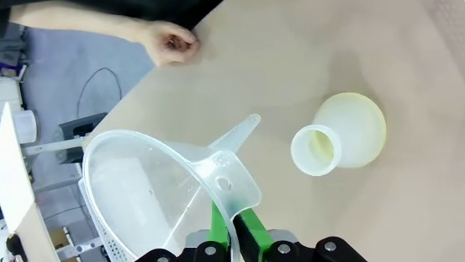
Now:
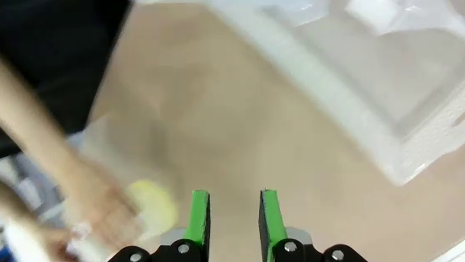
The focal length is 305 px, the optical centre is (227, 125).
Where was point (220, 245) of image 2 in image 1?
[301, 210]
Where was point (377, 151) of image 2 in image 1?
out of view
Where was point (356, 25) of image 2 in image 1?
out of view
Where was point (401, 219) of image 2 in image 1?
out of view
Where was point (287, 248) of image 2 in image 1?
on the gripper
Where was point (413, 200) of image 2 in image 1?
out of view
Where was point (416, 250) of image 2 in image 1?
out of view
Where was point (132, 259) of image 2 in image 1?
on the gripper
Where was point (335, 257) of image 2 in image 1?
on the gripper
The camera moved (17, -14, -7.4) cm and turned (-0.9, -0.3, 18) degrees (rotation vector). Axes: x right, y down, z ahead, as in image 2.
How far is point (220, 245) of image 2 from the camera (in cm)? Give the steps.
Same point in image 1: (301, 210)
Lens distortion: too large to triangulate
Estimated depth ≈ 54.5 cm
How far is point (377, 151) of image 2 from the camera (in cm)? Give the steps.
Same point in image 1: out of view, so can't triangulate
Estimated depth ≈ 28.2 cm
